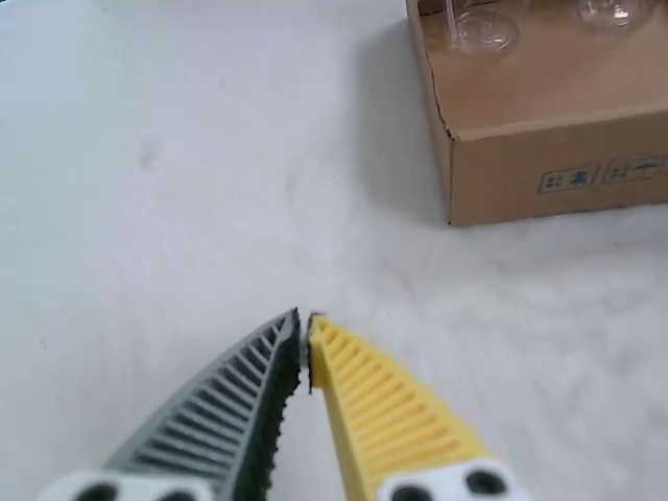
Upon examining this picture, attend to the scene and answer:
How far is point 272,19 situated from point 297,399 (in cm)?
24.1

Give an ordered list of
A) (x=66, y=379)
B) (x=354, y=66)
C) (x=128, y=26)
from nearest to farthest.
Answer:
(x=66, y=379) → (x=354, y=66) → (x=128, y=26)

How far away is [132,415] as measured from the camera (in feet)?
0.594

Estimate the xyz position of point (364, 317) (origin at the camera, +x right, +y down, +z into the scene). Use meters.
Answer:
(0.012, 0.025, 0.182)

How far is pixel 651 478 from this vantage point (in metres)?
0.139

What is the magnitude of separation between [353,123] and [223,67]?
101mm

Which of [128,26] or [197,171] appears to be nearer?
[197,171]

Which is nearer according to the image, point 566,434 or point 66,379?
point 566,434

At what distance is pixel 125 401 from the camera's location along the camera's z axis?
7.27 inches

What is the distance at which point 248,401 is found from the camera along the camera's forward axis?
0.098 metres

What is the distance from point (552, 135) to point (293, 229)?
110 millimetres

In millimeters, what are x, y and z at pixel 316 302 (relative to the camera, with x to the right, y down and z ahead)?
(-7, 20, 190)

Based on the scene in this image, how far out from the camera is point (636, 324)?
0.162 meters

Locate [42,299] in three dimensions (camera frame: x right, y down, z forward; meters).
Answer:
(-0.136, 0.022, 0.220)

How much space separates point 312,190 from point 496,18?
0.455 feet

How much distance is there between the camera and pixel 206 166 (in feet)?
0.802

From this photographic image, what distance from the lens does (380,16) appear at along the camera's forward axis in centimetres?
28.1

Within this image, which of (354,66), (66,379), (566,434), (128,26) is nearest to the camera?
(566,434)

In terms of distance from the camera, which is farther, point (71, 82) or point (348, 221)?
point (71, 82)

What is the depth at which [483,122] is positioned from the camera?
0.721 ft

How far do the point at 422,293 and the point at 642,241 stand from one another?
84 mm

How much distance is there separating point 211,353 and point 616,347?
0.147 meters

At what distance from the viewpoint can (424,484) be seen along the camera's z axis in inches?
2.99
